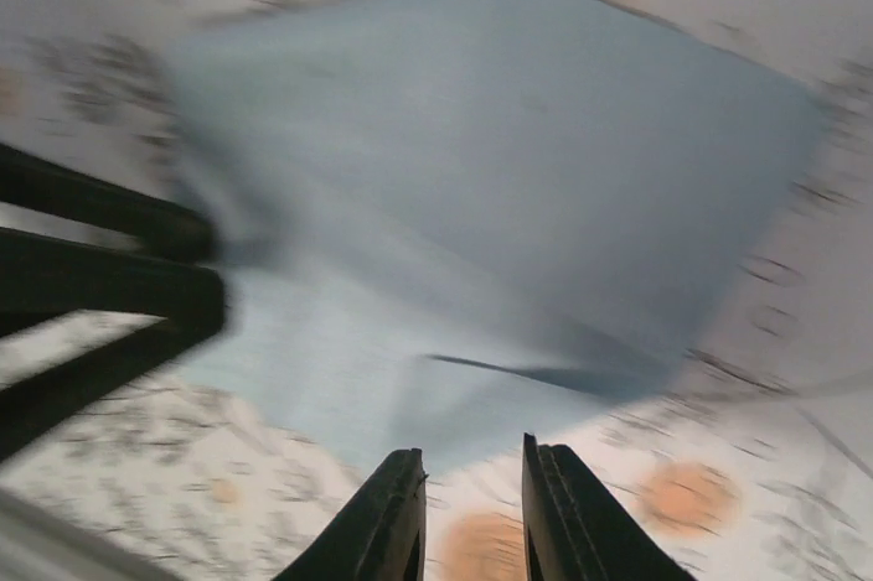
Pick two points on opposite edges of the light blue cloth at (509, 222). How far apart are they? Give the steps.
True size ~ 13.6 cm
Endpoints: (228, 240), (776, 206)
Size in the image = sqrt((776 - 228)**2 + (240 - 206)**2) = 549 px
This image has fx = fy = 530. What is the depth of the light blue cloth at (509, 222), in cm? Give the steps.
Distance = focal length * true size / size in the image = 530 * 13.6 / 549 = 13.1 cm
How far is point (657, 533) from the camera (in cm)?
13.3
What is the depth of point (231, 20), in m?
0.131
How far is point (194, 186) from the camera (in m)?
0.147
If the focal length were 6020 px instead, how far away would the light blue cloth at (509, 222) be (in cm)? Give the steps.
Distance = focal length * true size / size in the image = 6020 * 13.6 / 549 = 149.1 cm
